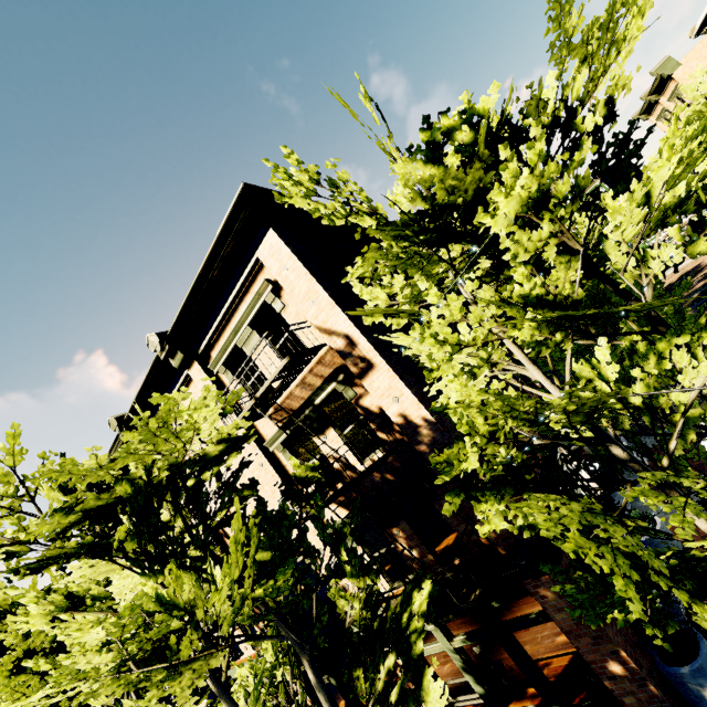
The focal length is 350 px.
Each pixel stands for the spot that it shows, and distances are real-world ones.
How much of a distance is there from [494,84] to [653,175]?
2.62 meters

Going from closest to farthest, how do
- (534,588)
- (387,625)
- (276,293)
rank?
(387,625) → (534,588) → (276,293)

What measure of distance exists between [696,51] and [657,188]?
3945 centimetres

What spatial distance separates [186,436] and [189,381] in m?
7.56

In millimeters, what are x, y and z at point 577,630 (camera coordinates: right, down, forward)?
(4291, 5308, 6781)

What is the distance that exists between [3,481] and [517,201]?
27.0ft

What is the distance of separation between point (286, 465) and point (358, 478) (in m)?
3.82

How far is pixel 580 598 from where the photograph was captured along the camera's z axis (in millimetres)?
5406

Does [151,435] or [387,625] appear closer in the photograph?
[151,435]

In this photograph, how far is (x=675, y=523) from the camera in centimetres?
381

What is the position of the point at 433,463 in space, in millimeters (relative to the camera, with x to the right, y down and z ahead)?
(1142, 1567, 5039)

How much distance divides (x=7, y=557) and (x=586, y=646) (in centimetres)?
1021

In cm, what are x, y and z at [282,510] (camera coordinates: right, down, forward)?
(-157, 346, 777)

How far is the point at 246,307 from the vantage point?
31.6 feet

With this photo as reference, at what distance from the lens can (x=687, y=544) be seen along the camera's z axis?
4.29m

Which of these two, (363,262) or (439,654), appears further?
(439,654)

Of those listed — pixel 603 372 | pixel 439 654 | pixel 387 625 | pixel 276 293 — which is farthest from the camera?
pixel 439 654

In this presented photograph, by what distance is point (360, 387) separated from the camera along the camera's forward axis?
28.1ft

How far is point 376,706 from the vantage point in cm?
678

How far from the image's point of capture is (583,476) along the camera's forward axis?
11.1m

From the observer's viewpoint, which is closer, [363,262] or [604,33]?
[604,33]

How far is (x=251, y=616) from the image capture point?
15.6 feet

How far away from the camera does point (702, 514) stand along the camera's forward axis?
3.89 meters
